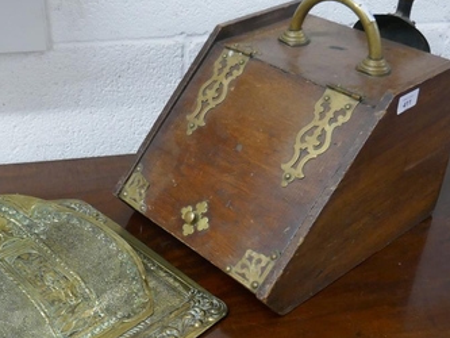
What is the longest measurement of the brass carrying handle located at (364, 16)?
12.9 centimeters

